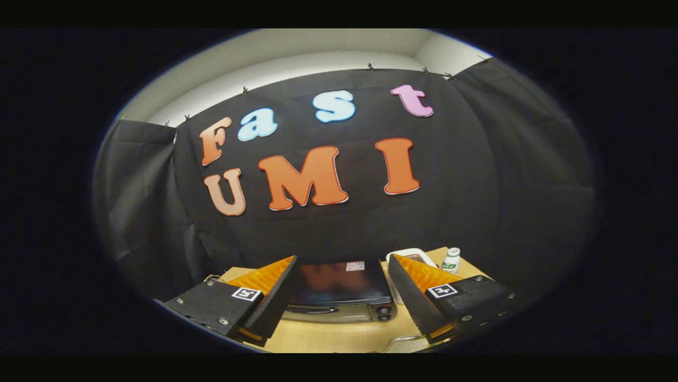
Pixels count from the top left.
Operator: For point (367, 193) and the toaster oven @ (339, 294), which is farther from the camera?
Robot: The farther one is point (367, 193).
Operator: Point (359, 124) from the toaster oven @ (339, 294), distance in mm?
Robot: ~671 millimetres
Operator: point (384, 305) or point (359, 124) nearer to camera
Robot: Closer: point (384, 305)
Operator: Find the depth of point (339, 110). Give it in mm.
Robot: I'd estimate 629 millimetres.
